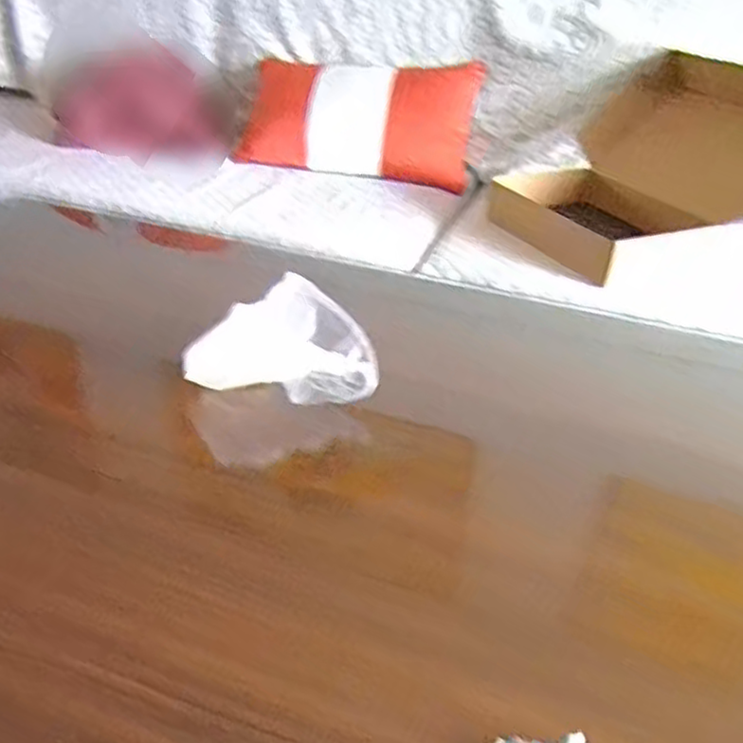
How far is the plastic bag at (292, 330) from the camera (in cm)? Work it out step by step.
Opposite edges: (182, 351), (378, 385)
Actual size ≈ 20.6 cm
Size in the image = √((378 - 182)² + (385 - 351)²) = 199 px
Focal length ≈ 710 px
Distance from the camera = focal length · actual size / size in the image = 710 · 20.6 / 199 = 73.5 cm
